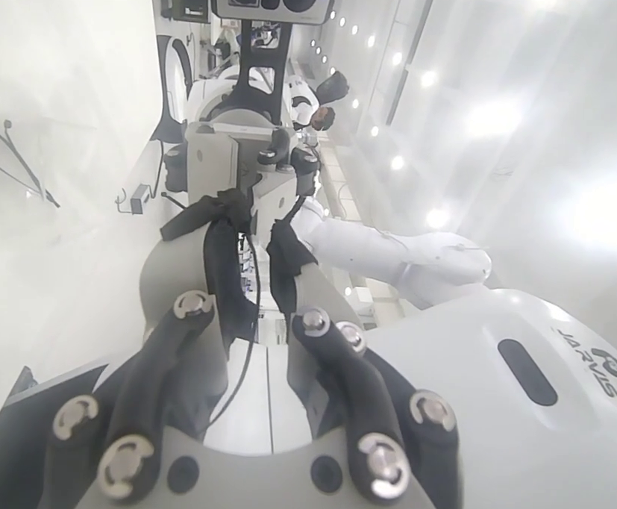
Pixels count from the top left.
which nearer the surface at x=367, y=51 or the surface at x=594, y=93: The surface at x=594, y=93.
the surface at x=405, y=192 depth estimate: 566 cm.
camera distance difference the surface at x=91, y=70 vs the surface at x=27, y=92: 10 cm.
Distance (the surface at x=367, y=51, the surface at x=496, y=211): 363 cm.
camera depth of the surface at x=611, y=257: 366 cm.
the surface at x=496, y=211 z-depth: 455 cm.
